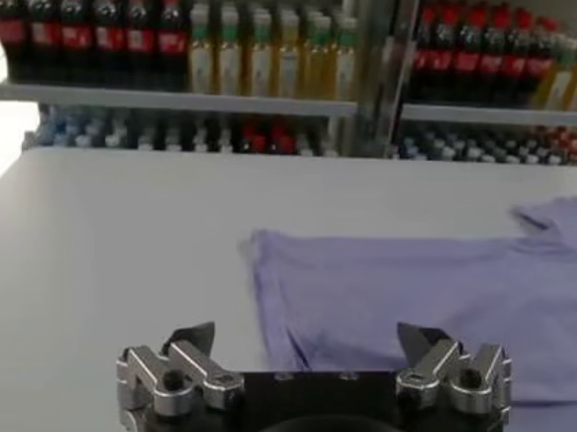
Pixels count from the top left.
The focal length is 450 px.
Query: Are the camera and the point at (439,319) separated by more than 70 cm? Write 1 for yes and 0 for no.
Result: 0
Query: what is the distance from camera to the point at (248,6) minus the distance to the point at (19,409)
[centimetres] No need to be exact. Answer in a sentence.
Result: The gap is 87 cm.
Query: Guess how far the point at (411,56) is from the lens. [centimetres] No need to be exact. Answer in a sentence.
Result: The point at (411,56) sits about 105 cm away.
